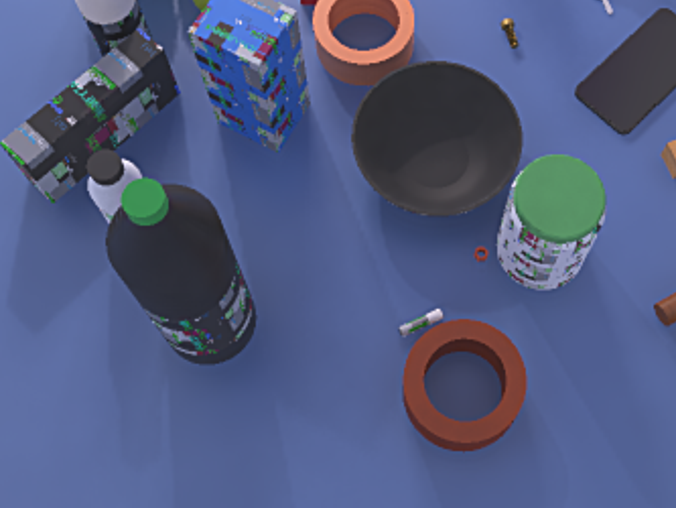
the phone located at (644,70) distance from lens: 111.7 cm.
the spot at pixel (218,92) depth: 104.7 cm.
the spot at pixel (96,19) distance from lens: 105.2 cm.
